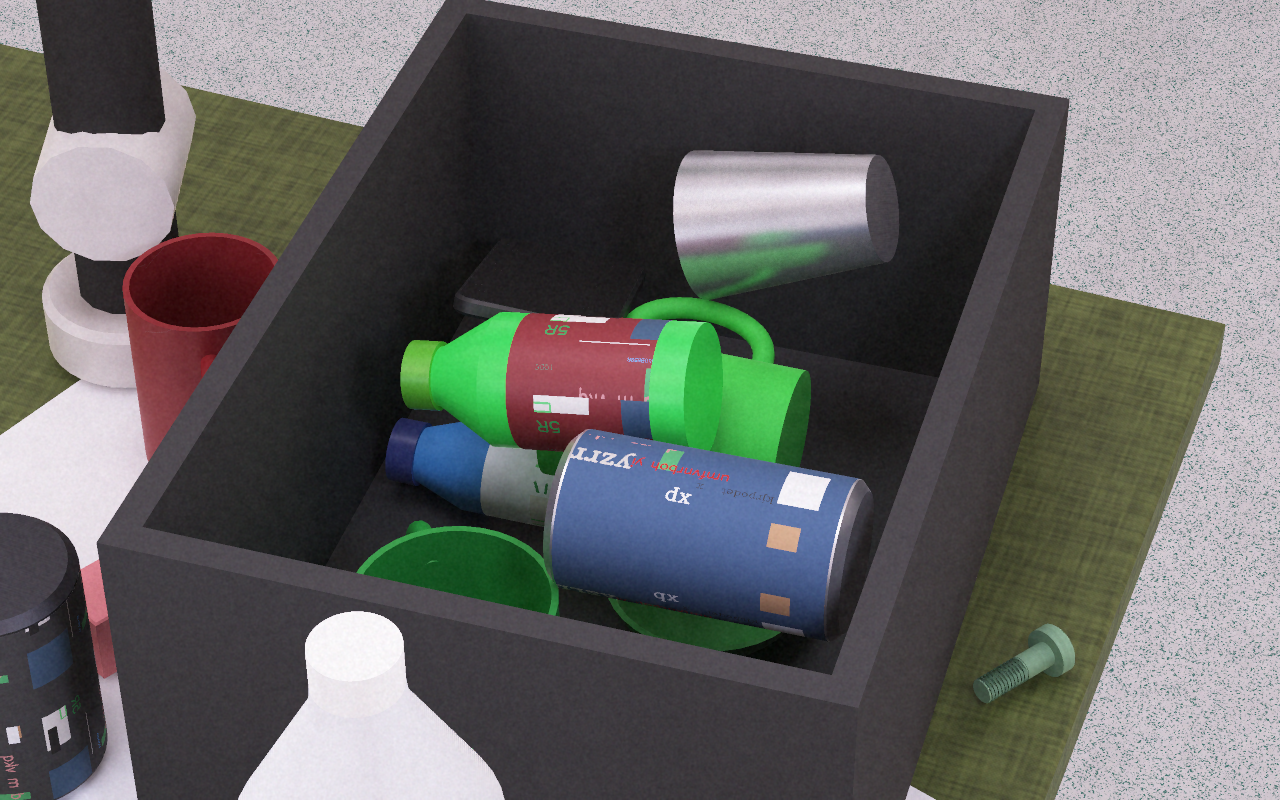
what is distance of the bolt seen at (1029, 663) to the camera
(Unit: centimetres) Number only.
134
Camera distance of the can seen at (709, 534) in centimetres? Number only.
120
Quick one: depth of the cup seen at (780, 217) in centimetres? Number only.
136
